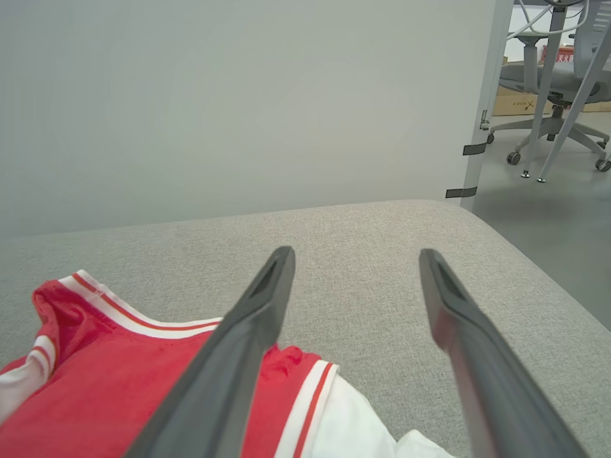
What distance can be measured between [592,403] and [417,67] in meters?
0.515

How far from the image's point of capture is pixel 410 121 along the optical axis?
1.836 feet

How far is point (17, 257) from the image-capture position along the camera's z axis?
39.8 cm

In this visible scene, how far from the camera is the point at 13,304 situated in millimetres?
315

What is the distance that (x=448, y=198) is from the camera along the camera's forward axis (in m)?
0.642

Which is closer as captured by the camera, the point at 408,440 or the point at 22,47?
the point at 408,440

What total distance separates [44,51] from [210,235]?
0.432 m

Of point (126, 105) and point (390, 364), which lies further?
point (126, 105)

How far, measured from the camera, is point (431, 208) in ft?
1.460

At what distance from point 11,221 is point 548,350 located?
3.052 feet

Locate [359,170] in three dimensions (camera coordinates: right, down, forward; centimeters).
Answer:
(10.9, -11.7, 61.4)

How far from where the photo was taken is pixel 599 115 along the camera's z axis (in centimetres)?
218.3

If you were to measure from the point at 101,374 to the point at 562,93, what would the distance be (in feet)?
6.176

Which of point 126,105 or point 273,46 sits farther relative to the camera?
point 126,105

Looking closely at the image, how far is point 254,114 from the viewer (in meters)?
0.566

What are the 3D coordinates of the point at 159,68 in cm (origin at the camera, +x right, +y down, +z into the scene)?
(-23.6, -26.2, 53.4)

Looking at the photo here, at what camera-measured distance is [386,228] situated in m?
0.394

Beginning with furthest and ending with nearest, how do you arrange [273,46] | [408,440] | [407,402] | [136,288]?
[273,46]
[136,288]
[407,402]
[408,440]

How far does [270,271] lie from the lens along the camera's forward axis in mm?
97

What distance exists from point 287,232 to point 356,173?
0.910ft

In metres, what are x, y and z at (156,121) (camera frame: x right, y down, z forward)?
(-0.260, -0.190, 0.580)

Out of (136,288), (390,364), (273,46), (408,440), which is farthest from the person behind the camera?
(273,46)

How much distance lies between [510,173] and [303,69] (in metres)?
1.494
